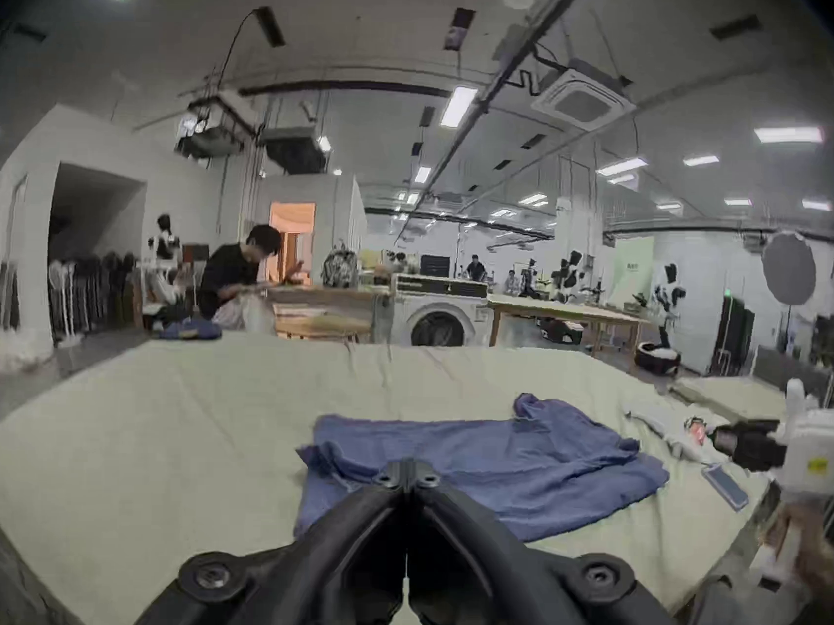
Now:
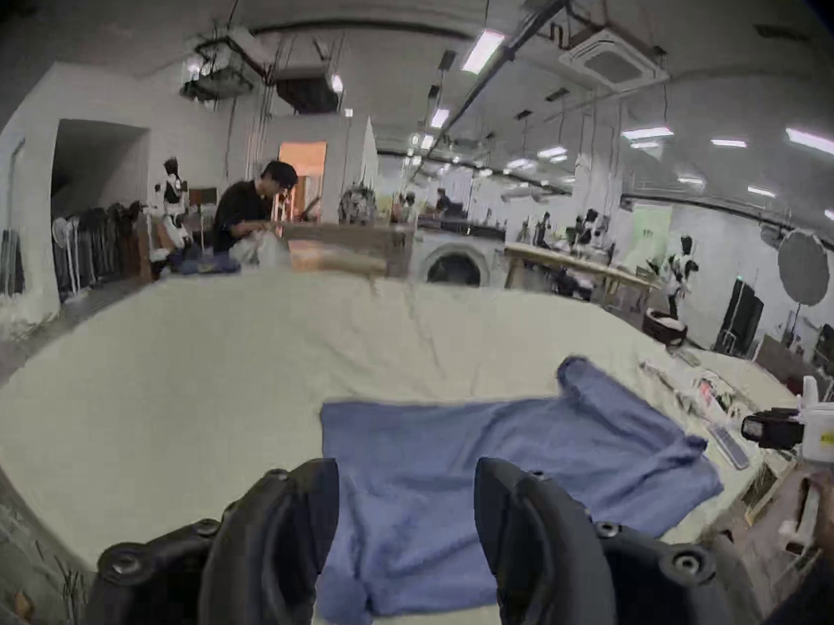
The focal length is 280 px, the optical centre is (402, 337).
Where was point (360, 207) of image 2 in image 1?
[342, 271]
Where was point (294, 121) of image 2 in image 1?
[284, 180]
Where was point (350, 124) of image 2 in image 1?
[338, 183]
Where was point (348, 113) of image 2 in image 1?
[336, 172]
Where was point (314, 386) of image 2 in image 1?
[276, 463]
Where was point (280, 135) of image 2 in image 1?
[271, 195]
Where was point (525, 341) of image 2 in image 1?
[501, 403]
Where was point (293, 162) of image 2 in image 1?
[283, 222]
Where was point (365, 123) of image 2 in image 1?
[351, 183]
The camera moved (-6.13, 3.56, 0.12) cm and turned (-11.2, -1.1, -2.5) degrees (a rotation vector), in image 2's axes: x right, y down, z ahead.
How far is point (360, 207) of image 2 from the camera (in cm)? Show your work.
Same point in image 1: (342, 271)
Lens distortion: too large to triangulate
Estimated depth ≈ 169.4 cm
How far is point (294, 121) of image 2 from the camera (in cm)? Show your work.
Same point in image 1: (284, 180)
Lens distortion: too large to triangulate
Estimated depth ≈ 487.4 cm
